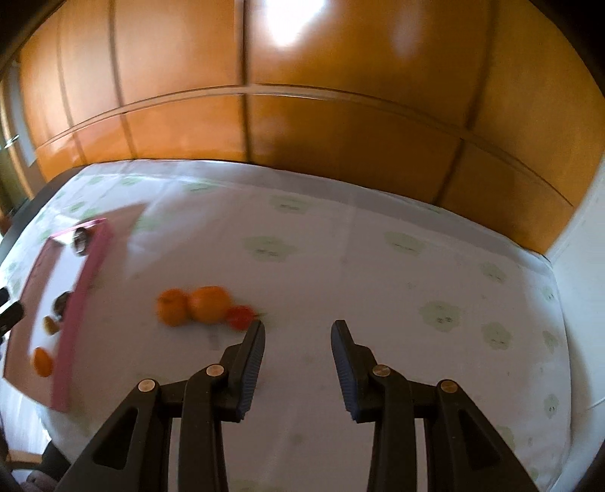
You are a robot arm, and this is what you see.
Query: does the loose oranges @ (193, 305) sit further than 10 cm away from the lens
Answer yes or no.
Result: Yes.
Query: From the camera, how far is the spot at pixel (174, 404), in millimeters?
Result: Roughly 61 mm.
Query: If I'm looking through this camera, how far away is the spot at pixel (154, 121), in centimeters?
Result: Roughly 39.5 cm.
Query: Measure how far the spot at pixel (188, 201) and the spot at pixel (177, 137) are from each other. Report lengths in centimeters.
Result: Roughly 22.5 cm.
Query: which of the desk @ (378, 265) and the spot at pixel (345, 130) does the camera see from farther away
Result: The spot at pixel (345, 130).
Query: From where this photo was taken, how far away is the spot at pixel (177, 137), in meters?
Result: Roughly 0.423 m.
